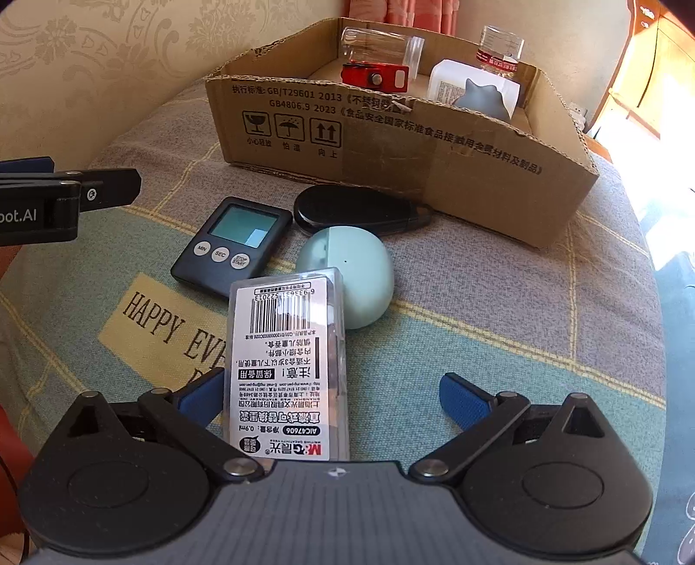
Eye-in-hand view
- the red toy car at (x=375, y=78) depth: 0.233 meters
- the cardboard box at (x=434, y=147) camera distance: 0.161 meters
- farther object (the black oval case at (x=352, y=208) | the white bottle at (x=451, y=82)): the white bottle
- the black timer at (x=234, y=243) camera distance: 0.181 meters
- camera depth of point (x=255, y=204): 0.197 meters
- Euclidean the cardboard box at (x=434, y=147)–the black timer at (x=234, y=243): 0.127 meters
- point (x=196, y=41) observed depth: 0.296 meters
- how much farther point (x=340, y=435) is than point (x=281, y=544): 0.072 meters
